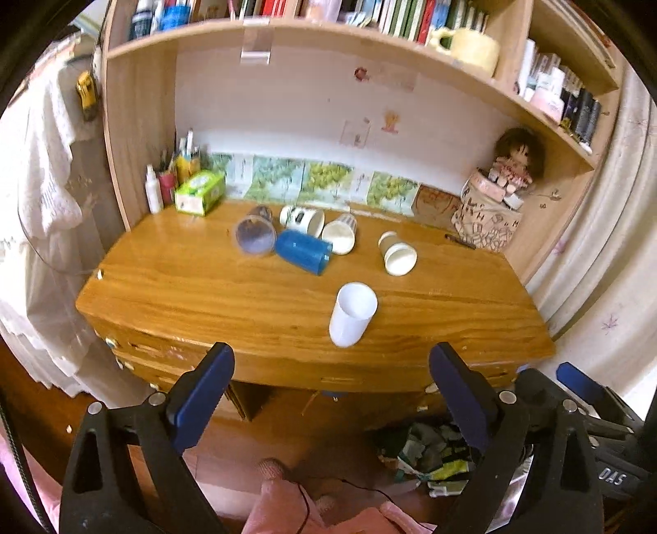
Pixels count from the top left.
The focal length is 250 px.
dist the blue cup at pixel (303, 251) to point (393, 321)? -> They're about 21.1 cm apart.
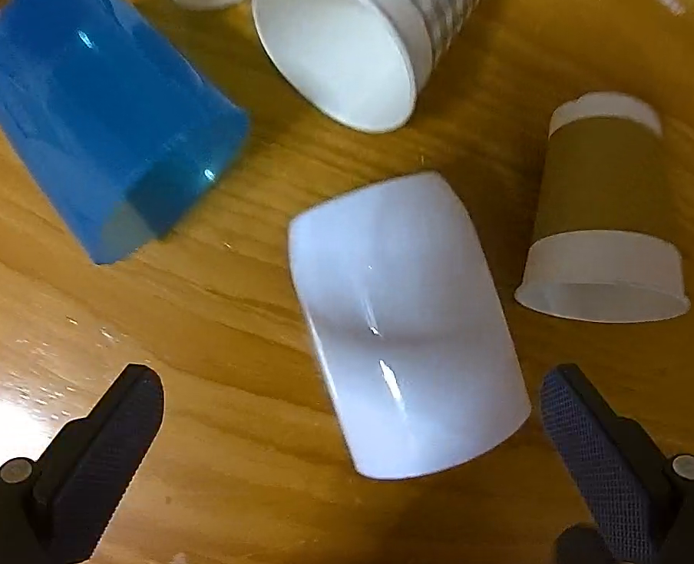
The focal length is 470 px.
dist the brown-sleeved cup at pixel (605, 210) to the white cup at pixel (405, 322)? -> They're about 8.2 cm apart.
